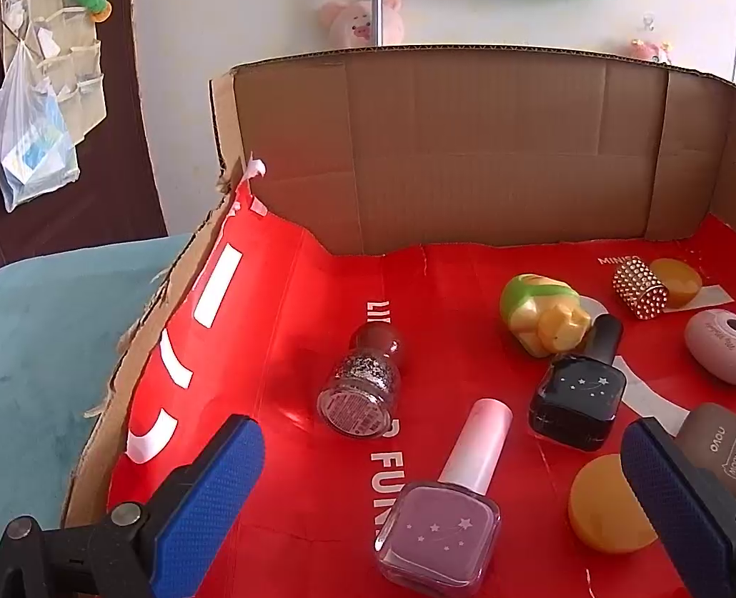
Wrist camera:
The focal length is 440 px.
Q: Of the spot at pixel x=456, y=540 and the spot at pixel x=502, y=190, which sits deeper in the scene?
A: the spot at pixel x=502, y=190
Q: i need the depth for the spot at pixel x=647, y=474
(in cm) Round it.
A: 8 centimeters
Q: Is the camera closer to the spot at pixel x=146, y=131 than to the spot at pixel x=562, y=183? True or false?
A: false
